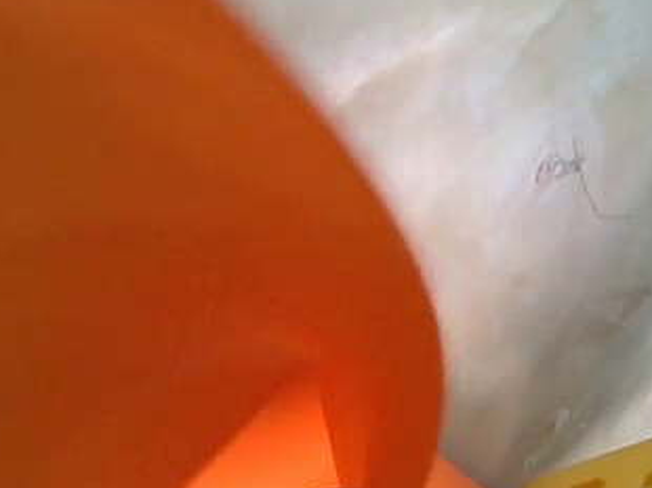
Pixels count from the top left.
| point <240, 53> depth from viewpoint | 3 in |
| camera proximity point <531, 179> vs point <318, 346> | point <318, 346> |
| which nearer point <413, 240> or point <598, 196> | point <413, 240> |
